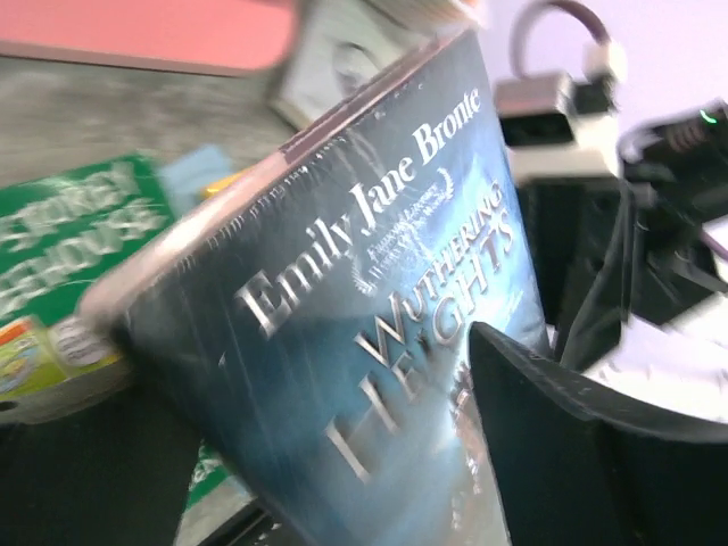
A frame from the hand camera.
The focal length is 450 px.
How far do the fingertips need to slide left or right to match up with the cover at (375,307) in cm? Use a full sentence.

The side-to-side move that centers the gripper on the cover at (375,307) is 1 centimeter to the right.

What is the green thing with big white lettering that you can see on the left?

It is a green book with white lettering on its cover.

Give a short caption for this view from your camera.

Gripping a copy of Wuthering Heights

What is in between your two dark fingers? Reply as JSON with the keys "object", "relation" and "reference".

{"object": "dark blue book", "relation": "between", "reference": "dark fingers"}

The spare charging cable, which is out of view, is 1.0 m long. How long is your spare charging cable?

1.0 m

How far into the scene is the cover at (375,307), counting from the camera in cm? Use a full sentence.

The scene depth at the cover at (375,307) is 13 centimeters.

